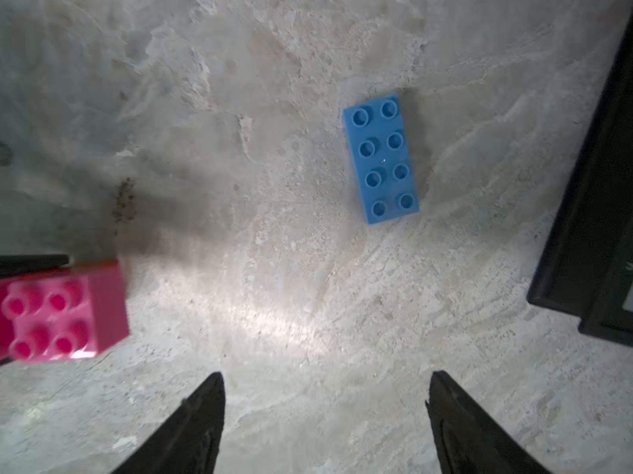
Relative to the camera, pixel (444,262) sits at a depth of 17.7 cm.
Ranking the blue brick @ (381,157) and pixel (241,249) by depth, the farther comes out as pixel (241,249).
Between pixel (29,442) and pixel (31,26), the nearer to the camera turns out to be pixel (31,26).
From the lens, pixel (314,406) is about 19.8 cm away.
The segment joining the blue brick @ (381,157) and pixel (125,358) has a length of 22.2 cm.
The estimated distance from pixel (31,26) to pixel (444,262) is 29.0 cm.
The photo places pixel (125,358) at a depth of 20.0 cm.
